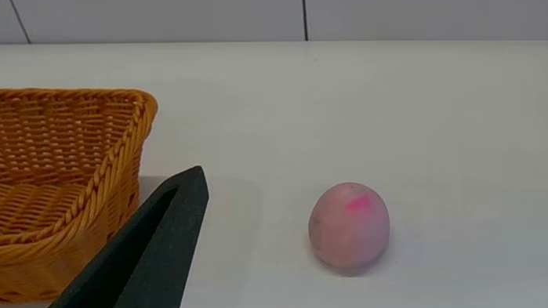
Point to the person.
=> Not in this picture
Locate the peach and estimate the distance from the camera (cm).
=> [348, 226], 32.0 cm
What's the distance between the spot at [240, 34] and the spot at [419, 150]?
=> 35.2 cm
